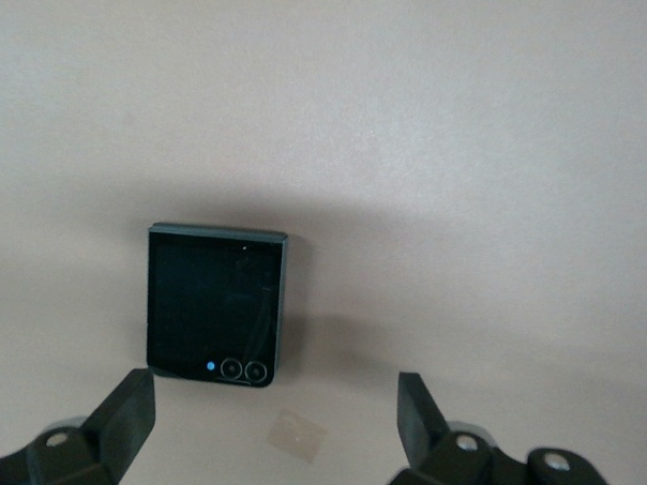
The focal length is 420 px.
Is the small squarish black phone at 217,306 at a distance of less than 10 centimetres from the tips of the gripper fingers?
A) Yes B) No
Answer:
A
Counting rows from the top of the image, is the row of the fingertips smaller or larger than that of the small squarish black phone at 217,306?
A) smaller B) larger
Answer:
B
